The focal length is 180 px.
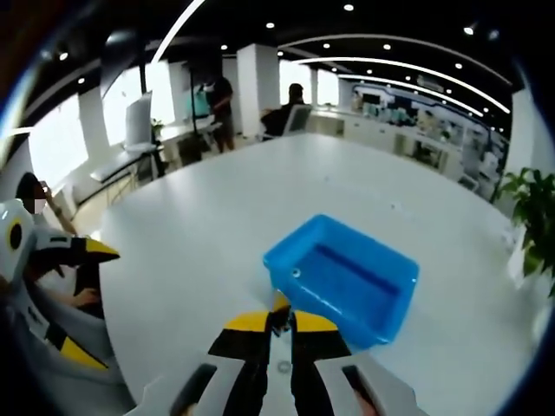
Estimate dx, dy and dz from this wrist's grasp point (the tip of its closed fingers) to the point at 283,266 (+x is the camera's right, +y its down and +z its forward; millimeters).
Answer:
(1, 0, 116)

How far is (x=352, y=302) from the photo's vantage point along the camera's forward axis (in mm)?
205

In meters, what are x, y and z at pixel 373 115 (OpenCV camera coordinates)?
(2.482, -2.773, 3.835)

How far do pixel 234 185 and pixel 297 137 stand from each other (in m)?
0.62

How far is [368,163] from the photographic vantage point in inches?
24.36

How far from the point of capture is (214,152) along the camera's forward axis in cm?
214.4

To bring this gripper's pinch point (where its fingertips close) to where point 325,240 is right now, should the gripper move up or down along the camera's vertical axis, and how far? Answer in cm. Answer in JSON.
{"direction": "up", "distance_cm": 3.1}

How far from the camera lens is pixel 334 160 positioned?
2.043 ft

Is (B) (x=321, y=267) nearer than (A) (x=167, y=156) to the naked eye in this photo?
Yes

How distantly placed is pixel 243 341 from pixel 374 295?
207mm

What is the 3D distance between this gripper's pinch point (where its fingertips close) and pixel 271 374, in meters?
0.10

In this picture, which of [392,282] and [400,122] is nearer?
[392,282]

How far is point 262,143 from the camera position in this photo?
0.83 metres

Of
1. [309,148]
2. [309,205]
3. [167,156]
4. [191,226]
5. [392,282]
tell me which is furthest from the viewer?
[167,156]

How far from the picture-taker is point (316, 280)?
23.6 centimetres

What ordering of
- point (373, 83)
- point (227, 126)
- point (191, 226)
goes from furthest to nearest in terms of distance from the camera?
point (373, 83) → point (227, 126) → point (191, 226)

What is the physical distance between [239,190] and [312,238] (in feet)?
0.84

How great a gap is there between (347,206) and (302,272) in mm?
206

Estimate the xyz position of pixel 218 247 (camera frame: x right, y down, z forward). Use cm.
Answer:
(-10.2, 4.5, 29.3)

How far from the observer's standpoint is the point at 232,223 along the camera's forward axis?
34.6cm

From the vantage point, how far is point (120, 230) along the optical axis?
333mm

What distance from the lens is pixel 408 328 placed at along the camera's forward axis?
0.16 meters

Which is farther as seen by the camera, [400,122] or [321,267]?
[400,122]

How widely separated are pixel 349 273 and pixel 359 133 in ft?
8.12

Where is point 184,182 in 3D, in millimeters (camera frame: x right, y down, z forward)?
(-301, -120, 519)

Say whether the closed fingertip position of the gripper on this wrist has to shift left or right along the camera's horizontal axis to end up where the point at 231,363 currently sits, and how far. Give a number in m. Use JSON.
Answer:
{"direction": "left", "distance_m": 0.021}

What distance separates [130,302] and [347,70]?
6433 mm
